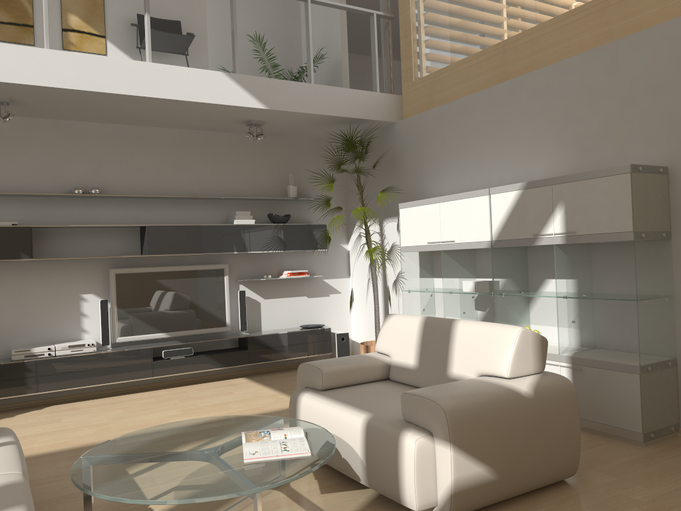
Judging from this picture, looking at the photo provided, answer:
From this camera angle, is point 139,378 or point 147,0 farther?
point 139,378

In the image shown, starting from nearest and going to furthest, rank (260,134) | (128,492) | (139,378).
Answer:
(128,492)
(139,378)
(260,134)

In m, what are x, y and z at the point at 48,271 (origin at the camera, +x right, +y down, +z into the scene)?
(-2.78, 0.16, 5.62)

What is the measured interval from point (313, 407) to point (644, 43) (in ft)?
10.6

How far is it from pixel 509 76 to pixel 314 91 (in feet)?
6.20

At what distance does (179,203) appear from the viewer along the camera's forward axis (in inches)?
247

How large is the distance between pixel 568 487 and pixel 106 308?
443 centimetres

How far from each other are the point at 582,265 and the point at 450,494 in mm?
2329

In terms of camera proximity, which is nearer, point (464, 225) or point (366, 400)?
point (366, 400)

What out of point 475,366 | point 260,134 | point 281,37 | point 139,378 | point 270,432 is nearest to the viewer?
point 270,432

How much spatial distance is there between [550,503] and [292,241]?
4257 millimetres

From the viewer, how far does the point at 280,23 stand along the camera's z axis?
8.16 metres

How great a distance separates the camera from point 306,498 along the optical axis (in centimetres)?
309

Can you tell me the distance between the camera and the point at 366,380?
151 inches

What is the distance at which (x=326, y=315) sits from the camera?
7.15 m

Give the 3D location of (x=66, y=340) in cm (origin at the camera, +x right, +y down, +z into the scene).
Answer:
(-264, 82, 568)

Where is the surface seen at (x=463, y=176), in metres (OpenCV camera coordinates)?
(1.16, -0.74, 5.52)

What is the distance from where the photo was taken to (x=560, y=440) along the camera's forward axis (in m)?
3.01

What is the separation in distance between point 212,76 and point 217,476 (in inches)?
155

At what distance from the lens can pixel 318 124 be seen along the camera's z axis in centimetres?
634

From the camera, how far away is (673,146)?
3.84 metres

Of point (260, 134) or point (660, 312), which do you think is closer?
point (660, 312)

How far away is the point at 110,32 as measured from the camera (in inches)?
235
